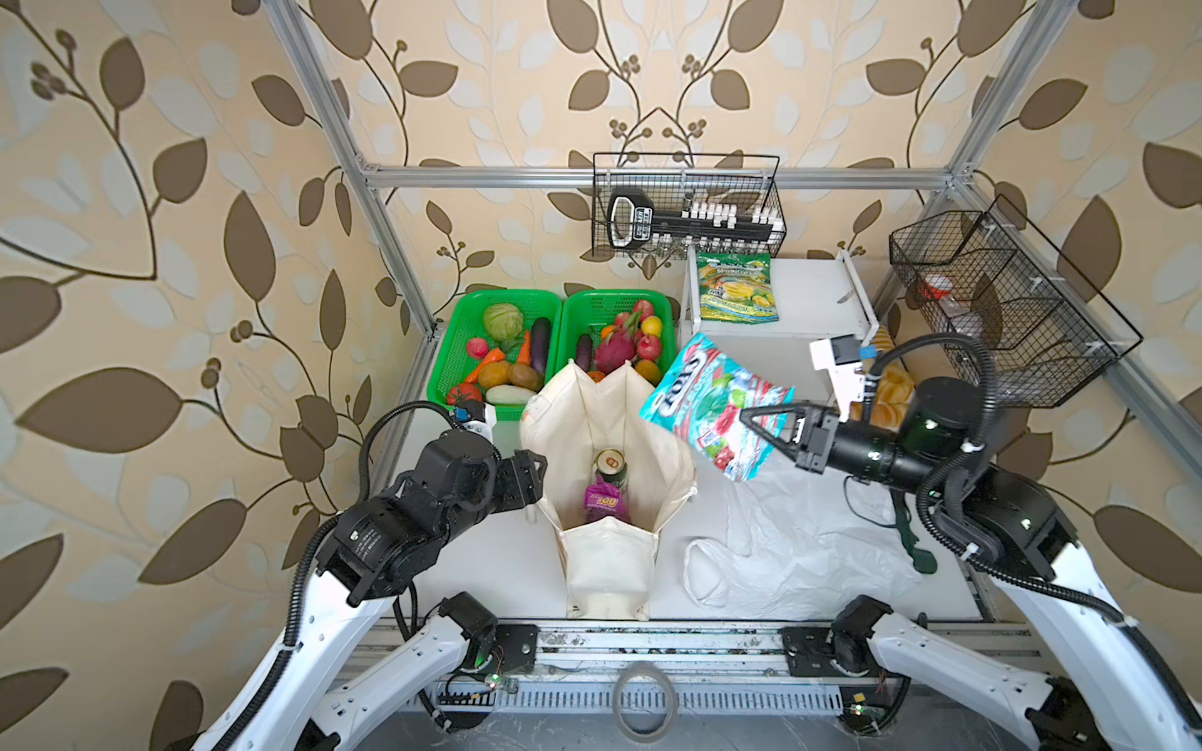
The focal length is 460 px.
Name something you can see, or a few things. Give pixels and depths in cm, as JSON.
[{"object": "purple snack bag", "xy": [601, 499], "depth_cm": 78.3}, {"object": "pink dragon fruit", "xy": [616, 349], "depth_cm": 106.4}, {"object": "dark purple eggplant", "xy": [541, 330], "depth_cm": 114.8}, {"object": "red apple", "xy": [645, 342], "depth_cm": 109.4}, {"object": "brown potato", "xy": [523, 376], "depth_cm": 103.5}, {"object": "yellow lemon", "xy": [651, 325], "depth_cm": 112.6}]
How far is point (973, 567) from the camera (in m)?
0.415
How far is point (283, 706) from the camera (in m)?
0.380
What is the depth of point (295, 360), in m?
0.778
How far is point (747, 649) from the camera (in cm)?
75.9
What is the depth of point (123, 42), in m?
0.512
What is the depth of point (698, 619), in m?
0.781
